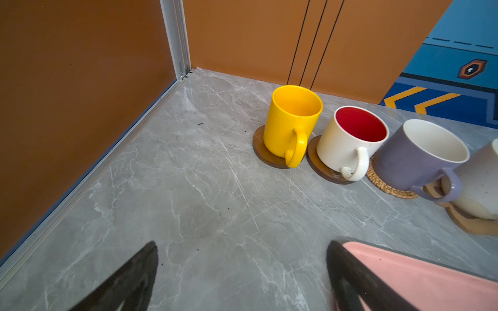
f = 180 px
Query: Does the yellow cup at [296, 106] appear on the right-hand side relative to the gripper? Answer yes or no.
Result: Yes.
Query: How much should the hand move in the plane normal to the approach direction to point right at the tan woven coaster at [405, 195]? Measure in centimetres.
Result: 29.2 centimetres to the right, then 11.5 centimetres down.
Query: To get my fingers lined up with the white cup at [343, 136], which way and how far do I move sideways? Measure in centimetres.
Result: 15.9 centimetres to the right.
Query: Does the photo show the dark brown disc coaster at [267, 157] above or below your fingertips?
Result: Above.
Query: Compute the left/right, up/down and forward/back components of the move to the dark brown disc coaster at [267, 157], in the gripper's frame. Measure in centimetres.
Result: 5.0 centimetres to the right, then 6.8 centimetres down, then 23.0 centimetres forward.
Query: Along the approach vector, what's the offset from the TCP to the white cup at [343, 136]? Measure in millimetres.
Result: Roughly 189 millimetres.
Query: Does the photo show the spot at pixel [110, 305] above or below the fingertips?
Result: Below.
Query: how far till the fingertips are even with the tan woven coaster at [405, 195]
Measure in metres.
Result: Roughly 0.180 metres.
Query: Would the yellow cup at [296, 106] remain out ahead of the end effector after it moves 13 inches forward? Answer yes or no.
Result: No.
